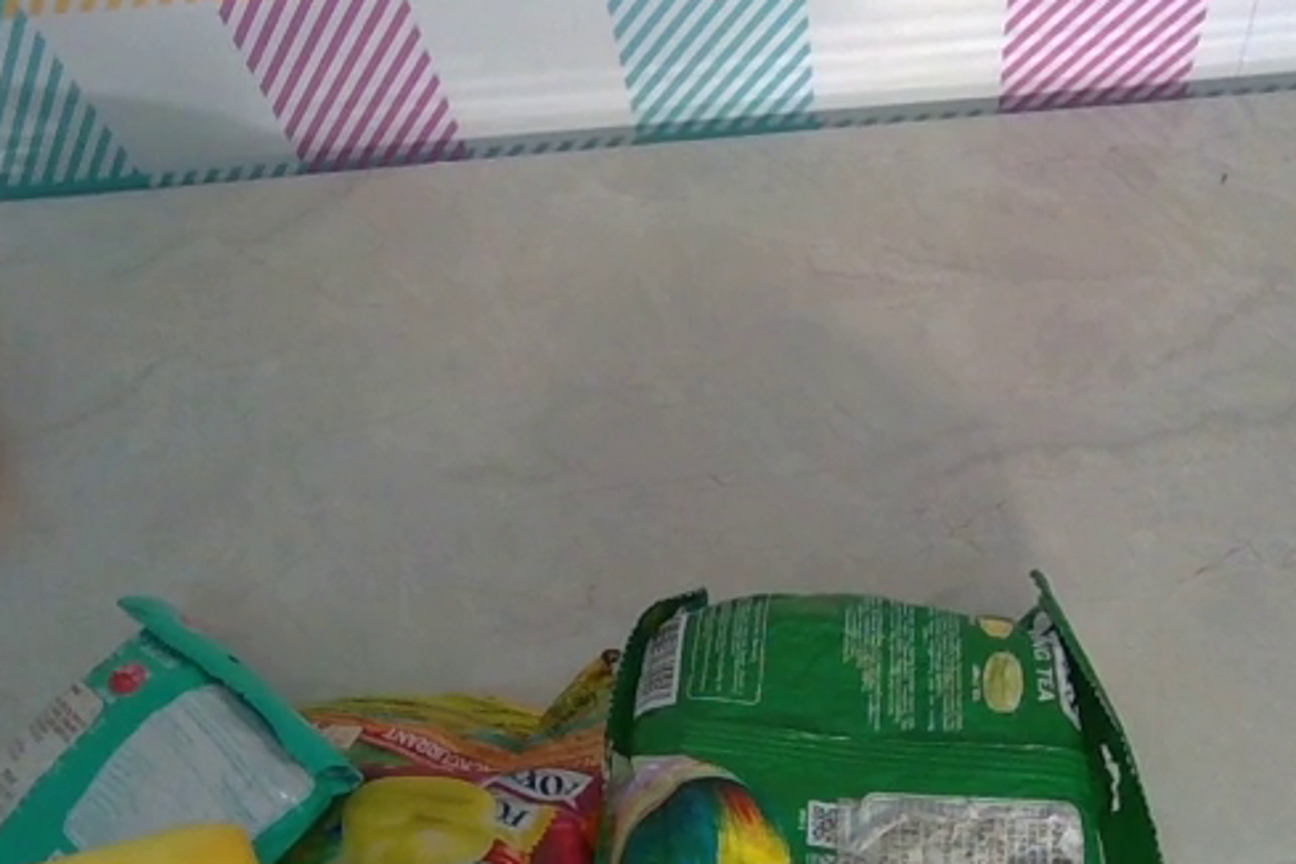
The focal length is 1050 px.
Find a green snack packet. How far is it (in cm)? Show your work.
Location: (857, 828)
Endpoints: (607, 781), (1154, 831)
Apparent size = √((1154 − 607)² + (831 − 781)²) = 549 px
Physical size ≈ 14.8 cm
Depth = focal length × physical size ÷ apparent size = 1050 × 14.8 ÷ 549 = 28.3 cm
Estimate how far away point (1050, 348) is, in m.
0.40
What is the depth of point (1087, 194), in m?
0.45
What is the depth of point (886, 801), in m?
0.28
